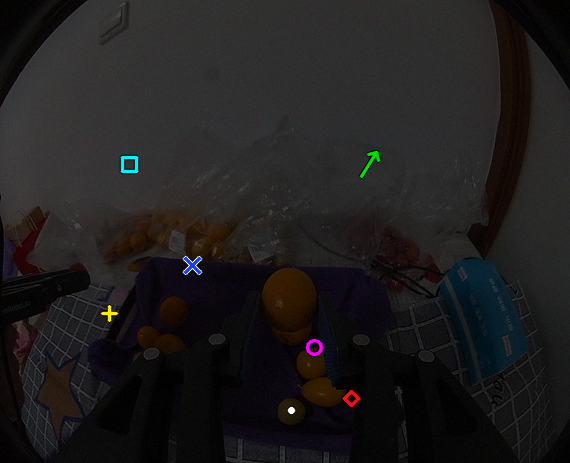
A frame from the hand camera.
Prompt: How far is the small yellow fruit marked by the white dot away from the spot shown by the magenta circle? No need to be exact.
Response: 71 millimetres

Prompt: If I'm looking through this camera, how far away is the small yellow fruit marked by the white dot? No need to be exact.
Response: 157 millimetres

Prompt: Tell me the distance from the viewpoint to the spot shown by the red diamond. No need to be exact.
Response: 164 millimetres

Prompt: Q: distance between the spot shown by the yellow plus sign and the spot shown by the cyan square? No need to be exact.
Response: 313 millimetres

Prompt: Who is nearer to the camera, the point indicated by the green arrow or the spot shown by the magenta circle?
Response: The point indicated by the green arrow

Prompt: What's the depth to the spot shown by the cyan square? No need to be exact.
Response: 366 millimetres

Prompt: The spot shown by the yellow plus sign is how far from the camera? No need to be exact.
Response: 259 millimetres

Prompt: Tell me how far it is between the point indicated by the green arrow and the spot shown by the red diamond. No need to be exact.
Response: 224 millimetres

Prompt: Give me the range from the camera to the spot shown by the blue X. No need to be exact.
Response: 299 millimetres

